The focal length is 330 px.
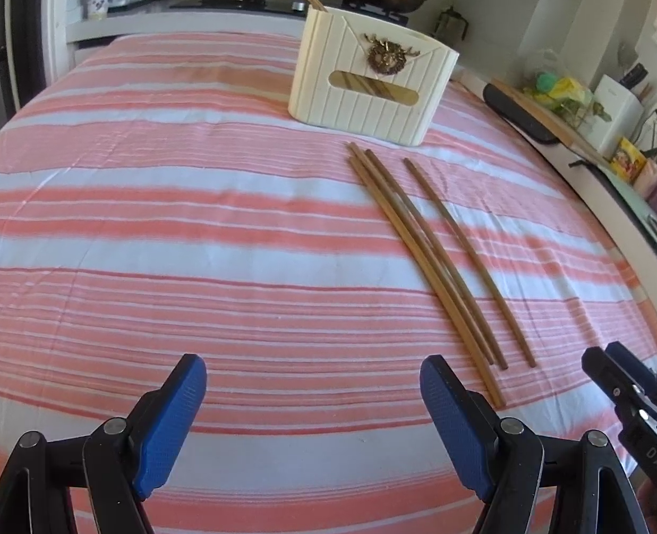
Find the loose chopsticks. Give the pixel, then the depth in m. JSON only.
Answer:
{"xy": [426, 261], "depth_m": 0.226}

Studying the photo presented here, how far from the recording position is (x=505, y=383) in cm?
17.5

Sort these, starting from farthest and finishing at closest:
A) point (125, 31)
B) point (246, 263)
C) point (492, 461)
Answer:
point (125, 31)
point (246, 263)
point (492, 461)

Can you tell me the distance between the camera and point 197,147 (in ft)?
0.823

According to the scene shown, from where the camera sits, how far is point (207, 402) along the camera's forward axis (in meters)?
0.129

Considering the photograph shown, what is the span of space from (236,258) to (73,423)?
0.420ft

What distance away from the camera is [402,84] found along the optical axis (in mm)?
294

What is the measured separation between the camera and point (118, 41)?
18.61 inches

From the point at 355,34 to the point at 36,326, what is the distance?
0.336m

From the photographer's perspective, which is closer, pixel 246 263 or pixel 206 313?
pixel 206 313

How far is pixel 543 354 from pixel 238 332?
0.693 ft

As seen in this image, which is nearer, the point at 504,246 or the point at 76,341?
the point at 76,341

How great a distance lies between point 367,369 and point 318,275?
0.207ft

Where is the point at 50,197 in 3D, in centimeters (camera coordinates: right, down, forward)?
(-20.7, -5.4, 17.6)

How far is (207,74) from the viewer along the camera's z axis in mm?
369

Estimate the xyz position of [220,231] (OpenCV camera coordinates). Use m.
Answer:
(-0.068, -0.022, 0.197)

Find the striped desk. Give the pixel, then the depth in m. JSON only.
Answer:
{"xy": [102, 239], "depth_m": 0.168}

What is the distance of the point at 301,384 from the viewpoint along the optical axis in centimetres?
14.7

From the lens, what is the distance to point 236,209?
0.214 m

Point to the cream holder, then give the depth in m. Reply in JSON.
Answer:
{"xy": [367, 89], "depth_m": 0.300}
